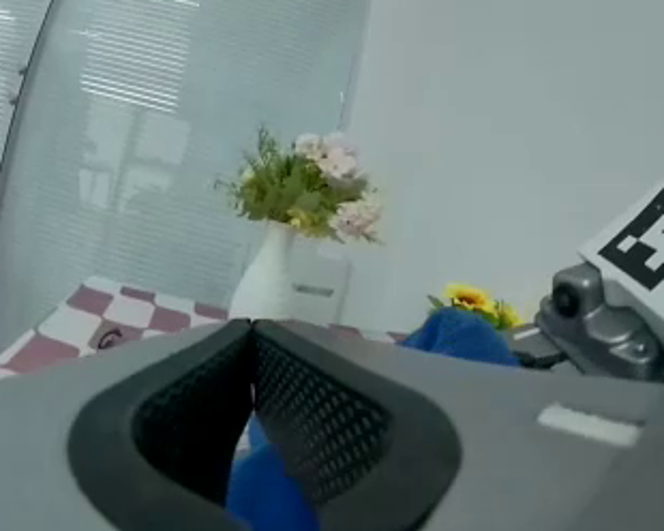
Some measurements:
[request] Now determine: the spot at (13, 168) or the cloth at pixel (465, 335), which is farther from the camera?
[reply] spot at (13, 168)
